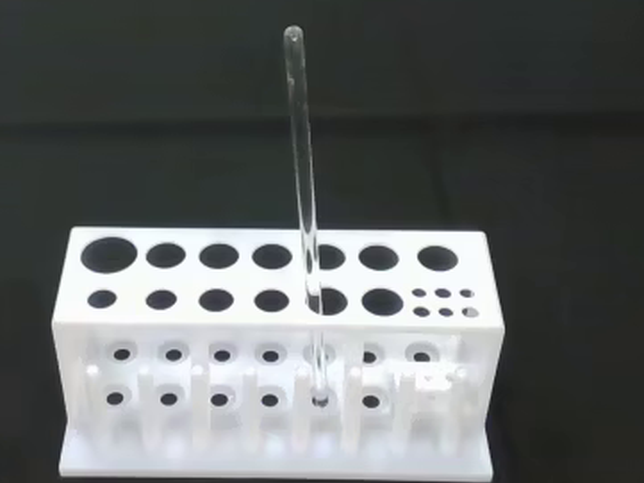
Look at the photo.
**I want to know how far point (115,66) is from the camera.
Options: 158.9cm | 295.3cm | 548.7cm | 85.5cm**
85.5cm

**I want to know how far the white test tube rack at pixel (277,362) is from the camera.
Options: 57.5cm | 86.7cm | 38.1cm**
57.5cm

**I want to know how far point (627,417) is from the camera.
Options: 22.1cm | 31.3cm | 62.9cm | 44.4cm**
62.9cm

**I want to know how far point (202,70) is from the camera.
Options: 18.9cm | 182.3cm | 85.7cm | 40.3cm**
85.7cm

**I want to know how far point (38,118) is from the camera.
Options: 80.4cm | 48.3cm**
80.4cm

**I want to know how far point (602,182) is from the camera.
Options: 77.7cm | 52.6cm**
77.7cm

